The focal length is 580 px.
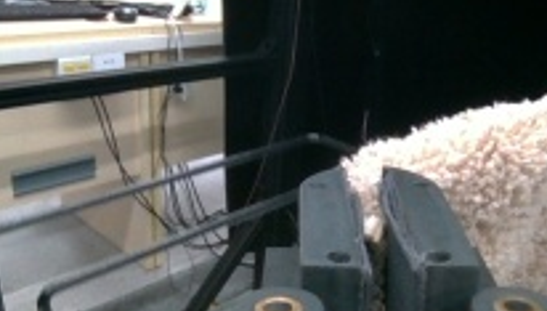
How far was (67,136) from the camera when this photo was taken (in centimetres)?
146.5

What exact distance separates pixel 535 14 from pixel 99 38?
0.975 metres

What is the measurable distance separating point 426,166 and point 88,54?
1.380 m

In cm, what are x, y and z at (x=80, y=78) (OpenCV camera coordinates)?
(-35.2, -14.0, 108.8)

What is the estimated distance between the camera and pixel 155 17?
1.616m

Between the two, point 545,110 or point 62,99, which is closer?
point 545,110

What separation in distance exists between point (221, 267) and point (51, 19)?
2.469 feet

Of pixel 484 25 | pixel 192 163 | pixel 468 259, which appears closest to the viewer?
pixel 468 259

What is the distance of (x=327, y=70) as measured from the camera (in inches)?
57.46

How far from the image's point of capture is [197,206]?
192.7 cm

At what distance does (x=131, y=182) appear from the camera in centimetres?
162.5

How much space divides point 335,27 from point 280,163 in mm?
364

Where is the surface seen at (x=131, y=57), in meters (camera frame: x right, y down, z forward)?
(-0.354, -0.245, 1.486)

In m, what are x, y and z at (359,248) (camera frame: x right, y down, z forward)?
(0.013, 0.014, 0.083)

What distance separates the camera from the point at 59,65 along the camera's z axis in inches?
53.69

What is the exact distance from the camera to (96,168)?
5.084ft

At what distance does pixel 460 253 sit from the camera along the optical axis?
78 mm

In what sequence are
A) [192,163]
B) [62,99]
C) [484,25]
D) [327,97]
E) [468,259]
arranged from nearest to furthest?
[468,259]
[62,99]
[484,25]
[327,97]
[192,163]

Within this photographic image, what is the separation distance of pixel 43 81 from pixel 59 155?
460 millimetres

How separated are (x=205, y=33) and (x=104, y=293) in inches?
30.71

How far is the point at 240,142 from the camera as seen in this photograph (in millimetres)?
1475

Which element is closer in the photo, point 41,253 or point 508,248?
point 508,248
